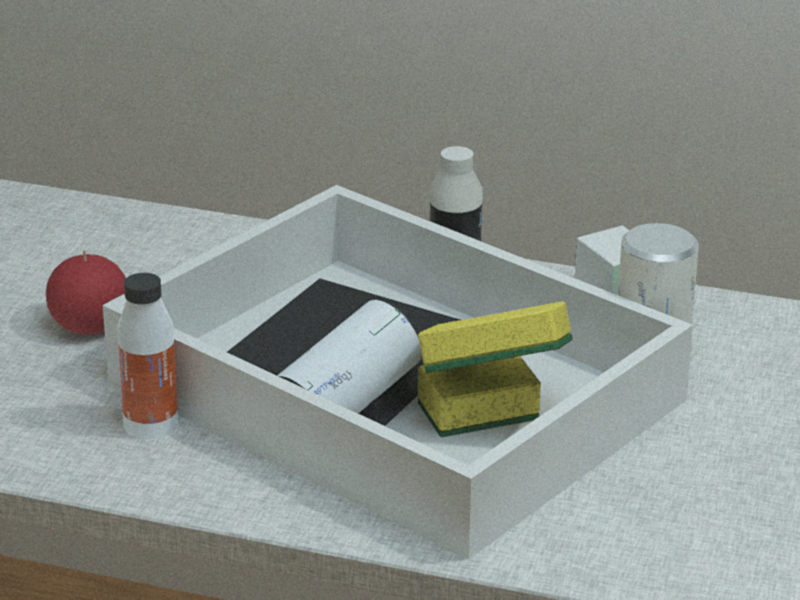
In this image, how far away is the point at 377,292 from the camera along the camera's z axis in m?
2.02

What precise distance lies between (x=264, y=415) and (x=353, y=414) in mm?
94

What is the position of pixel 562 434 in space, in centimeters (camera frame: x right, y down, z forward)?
(12.8, 10.6, 172.2)

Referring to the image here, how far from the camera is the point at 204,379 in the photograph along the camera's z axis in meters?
1.80

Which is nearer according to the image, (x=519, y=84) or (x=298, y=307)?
(x=298, y=307)

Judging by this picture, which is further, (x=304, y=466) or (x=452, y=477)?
(x=304, y=466)

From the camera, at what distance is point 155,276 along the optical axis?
69.81 inches

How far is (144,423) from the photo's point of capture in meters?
1.81

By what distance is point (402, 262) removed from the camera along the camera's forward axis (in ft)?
6.63

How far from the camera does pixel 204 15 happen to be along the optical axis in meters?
2.45

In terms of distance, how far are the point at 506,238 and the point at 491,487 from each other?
835 mm

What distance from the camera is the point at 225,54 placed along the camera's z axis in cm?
246.4

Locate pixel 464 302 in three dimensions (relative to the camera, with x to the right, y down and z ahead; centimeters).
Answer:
(5.9, 0.2, 198.7)

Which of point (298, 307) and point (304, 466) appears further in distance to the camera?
point (298, 307)

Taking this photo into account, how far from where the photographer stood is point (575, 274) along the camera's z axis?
79.99 inches

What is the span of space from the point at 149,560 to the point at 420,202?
2.263ft

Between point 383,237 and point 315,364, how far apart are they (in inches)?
11.09

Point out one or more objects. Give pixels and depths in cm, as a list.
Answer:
- sponge (495, 337): 175.9 cm
- can (359, 357): 178.0 cm
